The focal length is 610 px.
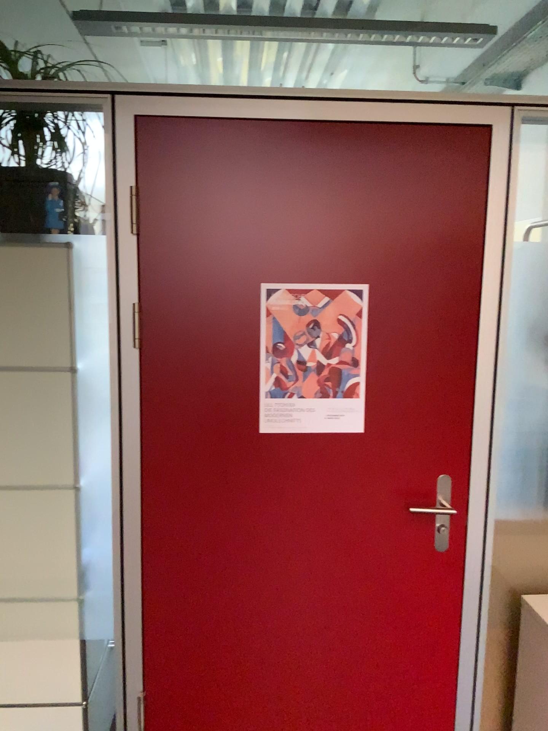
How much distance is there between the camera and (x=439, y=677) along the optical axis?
184 cm

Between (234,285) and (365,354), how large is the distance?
1.35 ft

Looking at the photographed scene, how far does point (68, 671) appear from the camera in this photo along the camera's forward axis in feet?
6.18

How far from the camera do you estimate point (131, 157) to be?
1.58 m

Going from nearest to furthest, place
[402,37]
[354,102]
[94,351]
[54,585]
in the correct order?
[354,102] < [94,351] < [54,585] < [402,37]

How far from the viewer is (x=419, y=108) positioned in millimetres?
1619

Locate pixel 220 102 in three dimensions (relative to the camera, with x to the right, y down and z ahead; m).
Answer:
(-0.14, -0.65, 1.56)

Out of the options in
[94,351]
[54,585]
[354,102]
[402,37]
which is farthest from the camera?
[402,37]

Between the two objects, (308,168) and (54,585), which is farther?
(54,585)

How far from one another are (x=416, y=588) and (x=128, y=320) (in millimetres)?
1145

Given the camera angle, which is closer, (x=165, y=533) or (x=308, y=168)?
(x=308, y=168)

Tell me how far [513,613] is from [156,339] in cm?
141

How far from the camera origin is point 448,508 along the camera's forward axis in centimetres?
178

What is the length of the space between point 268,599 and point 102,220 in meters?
1.17

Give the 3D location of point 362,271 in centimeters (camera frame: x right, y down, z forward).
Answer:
(25, -24, 167)

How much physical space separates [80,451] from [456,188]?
4.27 ft

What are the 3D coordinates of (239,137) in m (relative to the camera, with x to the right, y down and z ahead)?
(-0.09, -0.58, 1.59)

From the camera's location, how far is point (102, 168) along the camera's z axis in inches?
62.9

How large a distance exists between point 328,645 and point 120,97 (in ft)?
5.38

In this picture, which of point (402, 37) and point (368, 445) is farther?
point (402, 37)

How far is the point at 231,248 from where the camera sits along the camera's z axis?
1630mm

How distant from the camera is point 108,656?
6.15ft

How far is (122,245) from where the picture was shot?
1614 mm
